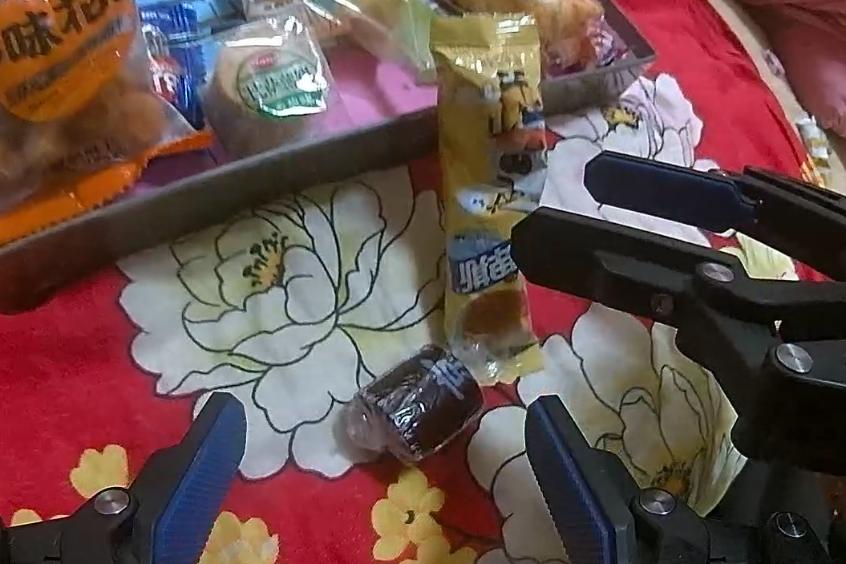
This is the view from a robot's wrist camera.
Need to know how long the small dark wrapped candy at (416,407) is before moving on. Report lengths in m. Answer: It measures roughly 0.038 meters.
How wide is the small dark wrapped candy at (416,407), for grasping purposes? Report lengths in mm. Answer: Maybe 25 millimeters.
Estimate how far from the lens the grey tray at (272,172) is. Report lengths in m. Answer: It's roughly 0.129 meters from the lens.
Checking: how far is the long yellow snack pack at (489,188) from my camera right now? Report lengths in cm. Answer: Estimated at 14.0 centimeters.
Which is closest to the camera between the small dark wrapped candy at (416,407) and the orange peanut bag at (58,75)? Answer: the orange peanut bag
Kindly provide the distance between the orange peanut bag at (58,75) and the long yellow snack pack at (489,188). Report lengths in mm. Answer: About 118 millimeters, straight-line.
